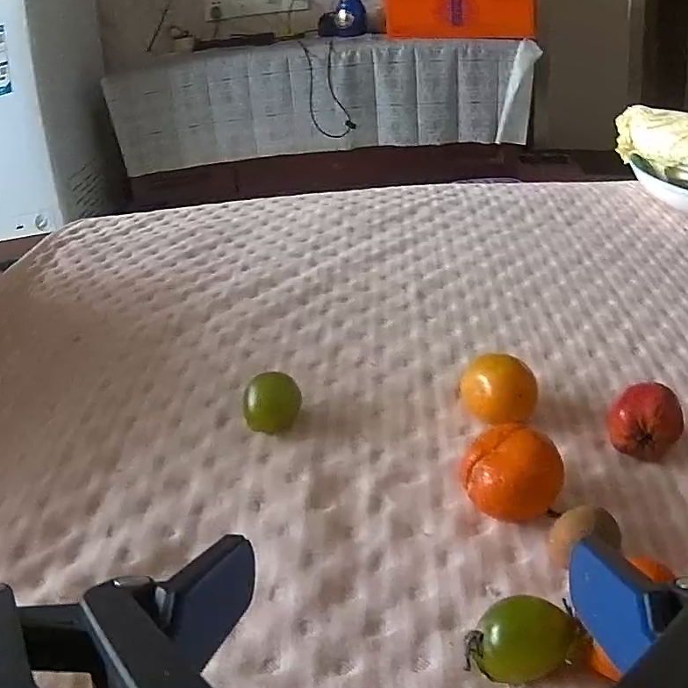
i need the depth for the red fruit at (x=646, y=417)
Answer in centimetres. 26.6cm
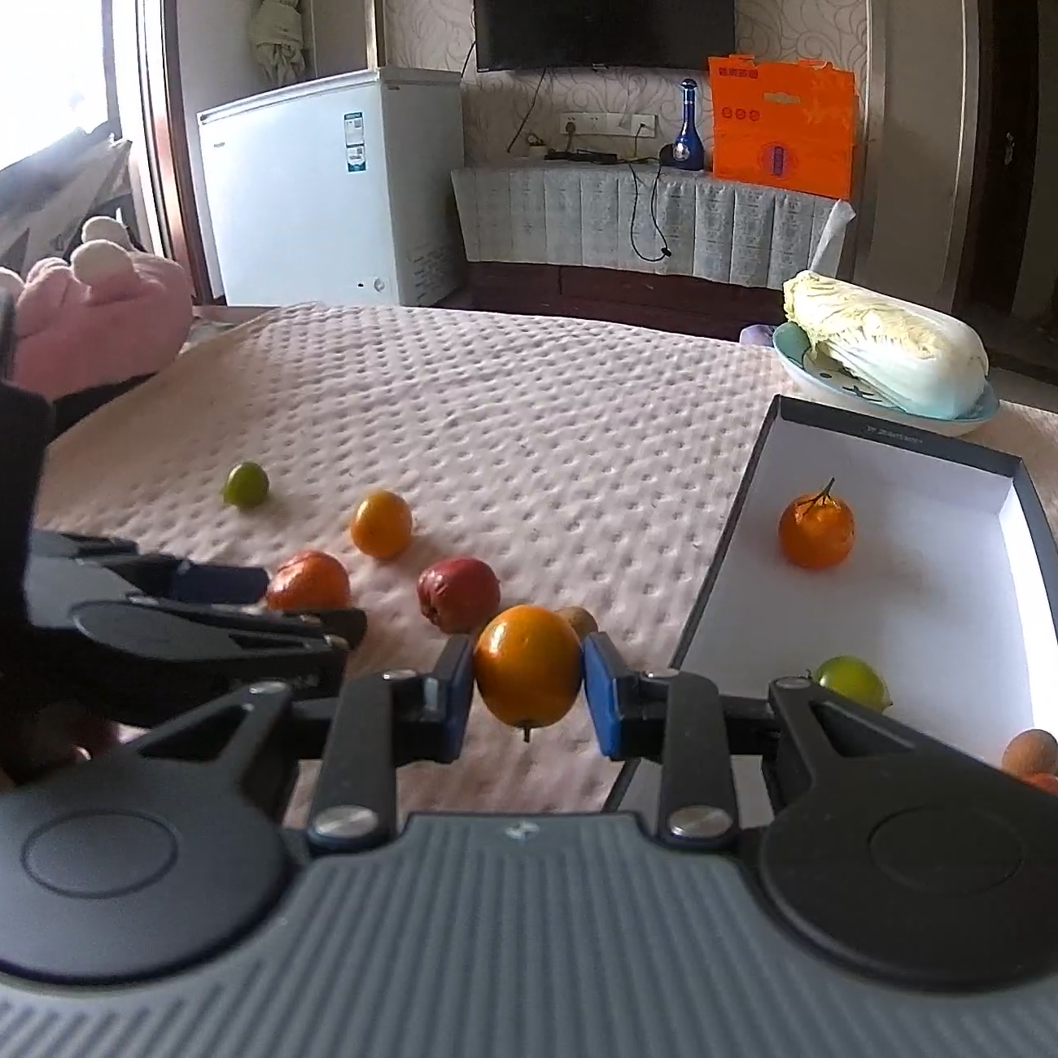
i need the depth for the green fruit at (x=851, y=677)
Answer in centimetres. 19.5cm
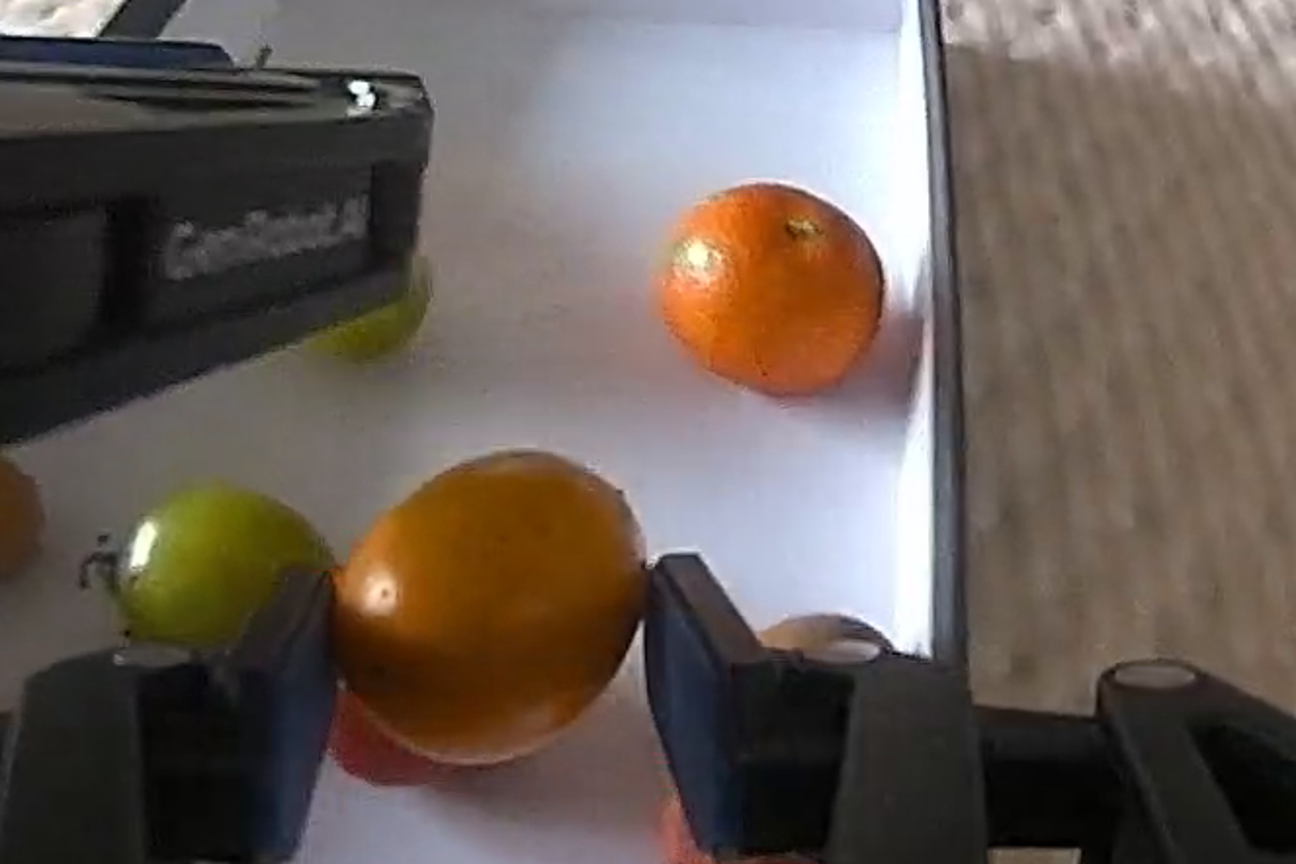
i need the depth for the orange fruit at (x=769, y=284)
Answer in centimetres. 24.5cm
